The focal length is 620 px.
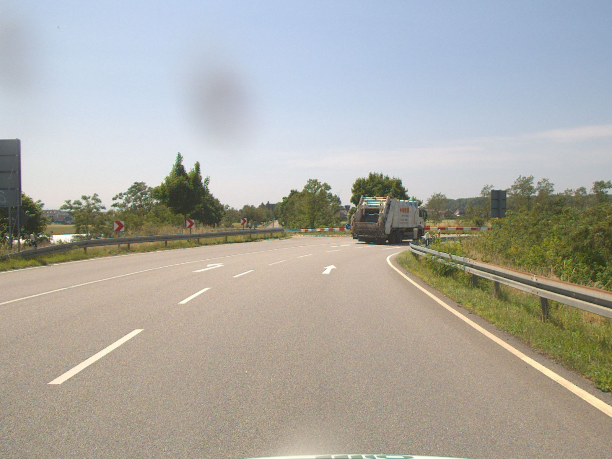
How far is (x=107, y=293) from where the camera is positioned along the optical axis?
1356 centimetres

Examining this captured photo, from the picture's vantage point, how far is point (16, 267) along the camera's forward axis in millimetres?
20608

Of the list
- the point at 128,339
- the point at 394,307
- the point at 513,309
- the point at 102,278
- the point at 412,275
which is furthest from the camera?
the point at 412,275

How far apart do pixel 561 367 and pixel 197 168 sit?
50.8 meters

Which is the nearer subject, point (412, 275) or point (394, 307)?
point (394, 307)

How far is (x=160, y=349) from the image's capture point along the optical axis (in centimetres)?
774

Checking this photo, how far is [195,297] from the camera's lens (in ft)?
42.7

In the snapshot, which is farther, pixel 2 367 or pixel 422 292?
pixel 422 292

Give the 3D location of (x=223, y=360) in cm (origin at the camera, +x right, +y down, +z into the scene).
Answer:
(-93, 142, 706)

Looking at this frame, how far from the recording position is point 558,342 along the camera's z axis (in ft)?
25.5

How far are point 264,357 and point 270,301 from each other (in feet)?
17.1

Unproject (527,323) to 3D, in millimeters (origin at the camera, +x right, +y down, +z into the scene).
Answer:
(3294, 1331, 9060)

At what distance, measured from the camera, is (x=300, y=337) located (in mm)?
8462

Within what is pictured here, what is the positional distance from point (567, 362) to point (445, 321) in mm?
2985

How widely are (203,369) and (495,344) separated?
3923 millimetres

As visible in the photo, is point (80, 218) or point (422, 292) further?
point (80, 218)

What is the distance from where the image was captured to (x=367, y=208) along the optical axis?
48712mm

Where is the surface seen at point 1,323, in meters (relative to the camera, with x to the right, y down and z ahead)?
(-4.62, 1.36, 9.60)

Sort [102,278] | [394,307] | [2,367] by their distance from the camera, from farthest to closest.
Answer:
[102,278], [394,307], [2,367]

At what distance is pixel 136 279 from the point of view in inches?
677

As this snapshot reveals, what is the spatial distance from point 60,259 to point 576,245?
60.1 feet

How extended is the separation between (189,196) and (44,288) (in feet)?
133

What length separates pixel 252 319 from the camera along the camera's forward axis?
1003 centimetres
